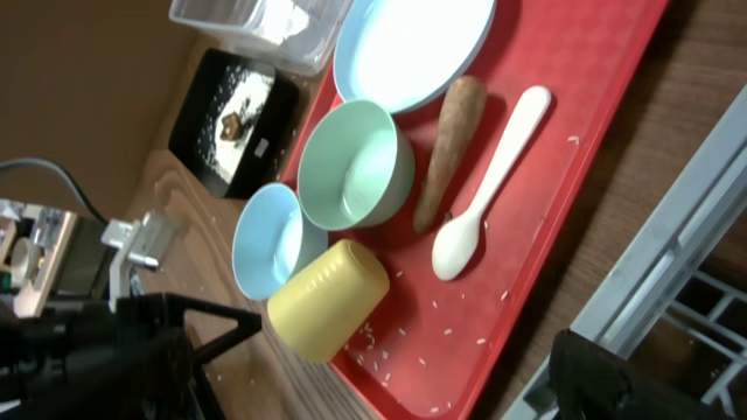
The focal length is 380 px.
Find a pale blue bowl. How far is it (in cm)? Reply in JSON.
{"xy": [278, 239], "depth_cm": 44.0}
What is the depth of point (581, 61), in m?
0.260
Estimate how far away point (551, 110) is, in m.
0.267
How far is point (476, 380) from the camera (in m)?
0.250
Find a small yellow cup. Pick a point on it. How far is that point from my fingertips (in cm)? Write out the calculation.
Where the fingertips would meet: at (368, 348), depth ≈ 9.5 cm
Small yellow cup: at (322, 303), depth ≈ 29.0 cm
Forward = object depth − fingertip depth = 29.0 − 9.5 = 19.5 cm
Right of the fingertips ≈ -3.6 cm
Down from the fingertips ≈ 3.8 cm
Straight-line distance = √(forward² + right² + down²) = √(19.5² + (-3.6)² + 3.8²) = 20.2 cm
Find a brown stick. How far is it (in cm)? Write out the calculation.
Pixel: (462, 109)
Edge pixels: (421, 231), (473, 77)
Apparent span = √((473 − 421)² + (231 − 77)²) = 163 px
Real span ≈ 12.4 cm
Depth = focal length × real span ÷ apparent span = 380 × 12.4 ÷ 163 = 28.9 cm
